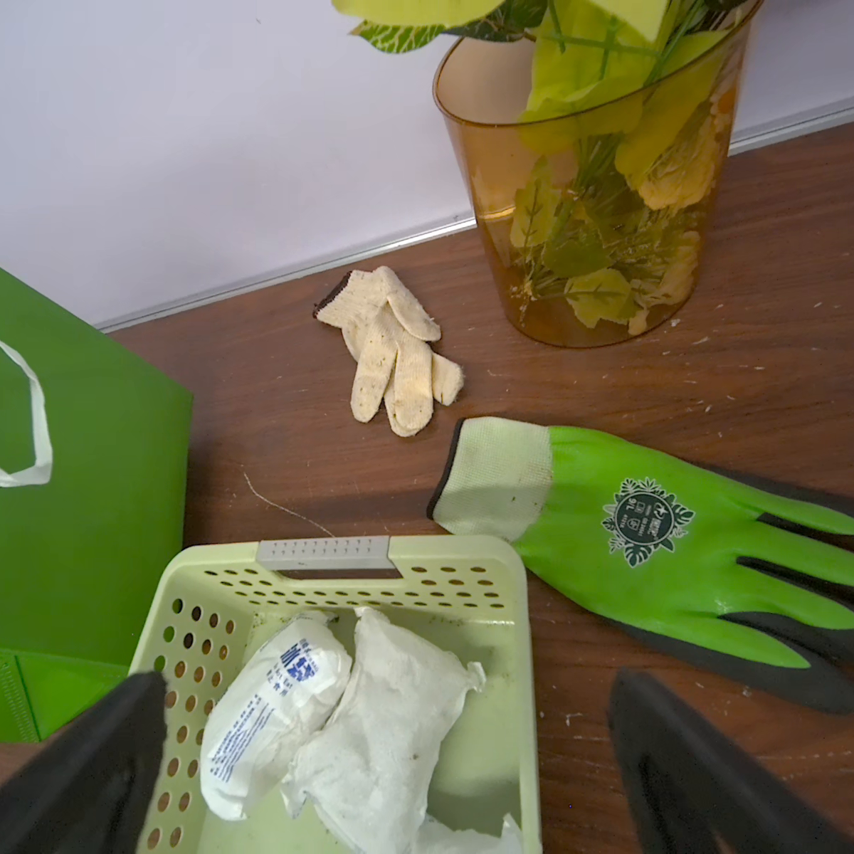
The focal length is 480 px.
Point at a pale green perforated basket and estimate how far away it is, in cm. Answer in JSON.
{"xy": [453, 591], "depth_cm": 25.6}
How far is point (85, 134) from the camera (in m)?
0.48
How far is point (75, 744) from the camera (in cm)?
7.5
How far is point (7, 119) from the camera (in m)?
0.48
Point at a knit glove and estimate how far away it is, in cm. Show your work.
Pixel: (690, 553)
Edge pixels: (681, 658), (729, 473)
Size in pixels = sqrt((729 - 681)**2 + (658 - 473)**2) = 191 px
Real size ~ 9.3 cm
Distance = focal length * real size / size in pixels = 480 * 9.3 / 191 = 23.4 cm
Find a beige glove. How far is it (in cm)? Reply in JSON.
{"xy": [377, 315], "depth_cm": 41.7}
